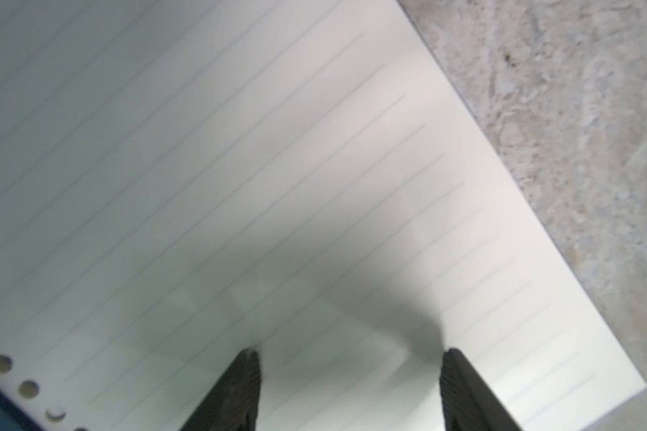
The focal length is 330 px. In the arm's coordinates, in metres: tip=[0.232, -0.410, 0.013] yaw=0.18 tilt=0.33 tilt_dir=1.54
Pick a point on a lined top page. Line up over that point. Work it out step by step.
Lined top page: pixel (194, 166)
Spot straight below the gripper: (349, 344)
Error right in the image ≈ -0.042 m
Error up in the image ≈ 0.052 m
Image right, in the arm's axes = (cos(yaw), sin(yaw)) = (cos(0.18), sin(0.18)) = (0.984, 0.179)
Image up, in the arm's axes = (-sin(yaw), cos(yaw)) = (-0.179, 0.984)
Move = error right × image right + error up × image up = -0.042 × (0.984, 0.179) + 0.052 × (-0.179, 0.984) = (-0.051, 0.044) m
New position = tip + move = (0.232, -0.410) + (-0.051, 0.044) = (0.181, -0.366) m
Length of the move = √((-0.051)² + 0.044²) = 0.067 m
Lined up already (within 0.02 m)? 0.067 ≥ 0.02, so no
